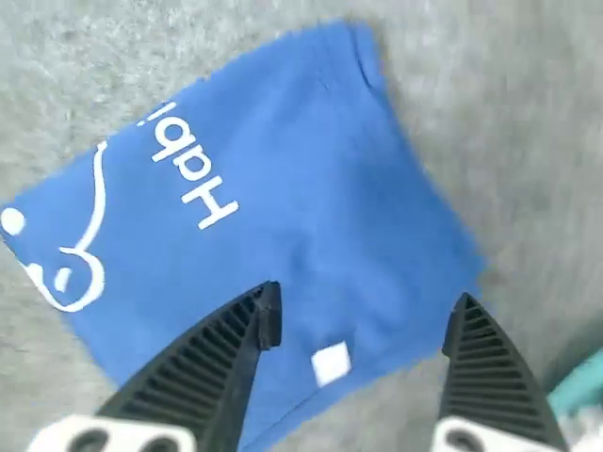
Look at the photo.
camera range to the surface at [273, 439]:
0.222 m
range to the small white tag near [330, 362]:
0.216 m
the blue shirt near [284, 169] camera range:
0.202 m
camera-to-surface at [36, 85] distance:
0.192 m
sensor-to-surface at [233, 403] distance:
0.093 m
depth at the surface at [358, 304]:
0.213 m
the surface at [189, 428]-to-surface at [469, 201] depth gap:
0.131 m
